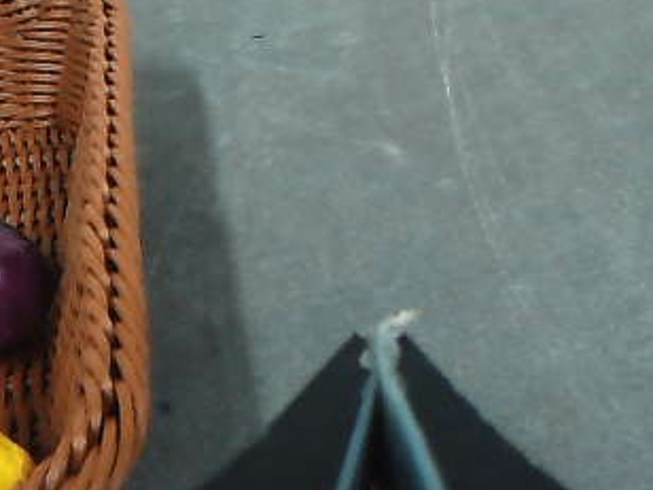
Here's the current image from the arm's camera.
How far does the spot at 198,293 lie from the point of view of this shot?
(A) 4 inches (B) 13 inches (C) 2 inches (D) 7 inches
Answer: (B) 13 inches
How far off is the spot at 39,228 from whoever took this picture?
(A) 26 inches (B) 14 inches
Answer: (B) 14 inches
nearer the camera? the spot at 83,461 or the spot at 291,219
(A) the spot at 83,461 (B) the spot at 291,219
Answer: (A) the spot at 83,461
Judging by depth only, is the spot at 465,438 nearer to the viewer than the spot at 516,338?
(A) No (B) Yes
Answer: (B) Yes
Along the viewing direction, how far away is the spot at 512,75?
(A) 17 inches (B) 26 inches (C) 11 inches (D) 40 inches
Answer: (A) 17 inches
Between the spot at 198,293 and the spot at 512,75, what's the distance?
(A) 7 inches (B) 4 inches (C) 15 inches
Answer: (A) 7 inches
dist the spot at 465,438 to the spot at 83,461?
(A) 5 inches (B) 20 inches (C) 10 inches (D) 2 inches
Answer: (A) 5 inches
Next, the distance between the spot at 291,219 and the spot at 39,228.
(A) 4 inches (B) 6 inches
Answer: (A) 4 inches
